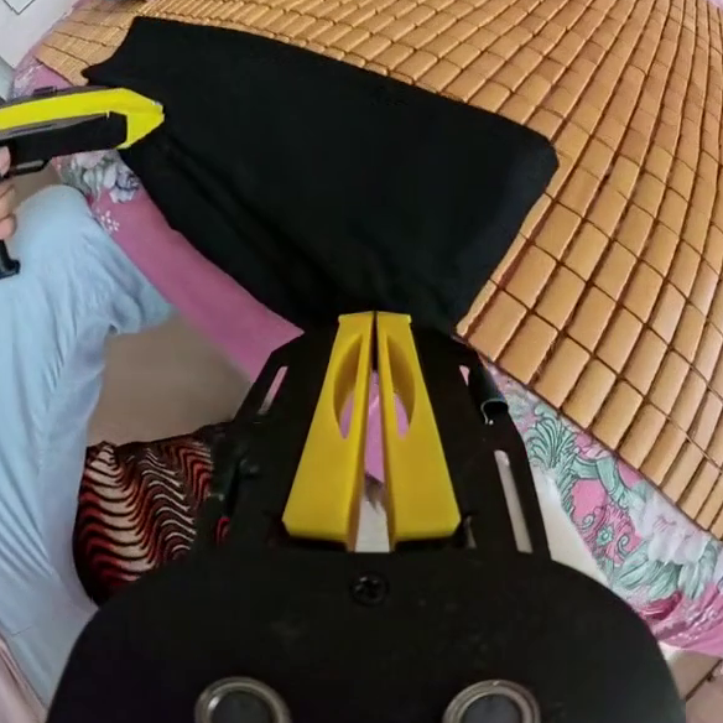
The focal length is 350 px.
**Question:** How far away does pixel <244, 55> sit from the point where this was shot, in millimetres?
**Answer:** 239

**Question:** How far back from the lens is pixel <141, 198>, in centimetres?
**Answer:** 27.5

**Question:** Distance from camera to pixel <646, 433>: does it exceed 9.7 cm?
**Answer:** Yes.

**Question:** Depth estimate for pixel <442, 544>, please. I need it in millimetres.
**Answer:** 61

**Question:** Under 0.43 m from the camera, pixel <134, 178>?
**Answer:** Yes.

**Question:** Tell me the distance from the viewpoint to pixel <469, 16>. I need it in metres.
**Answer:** 0.245

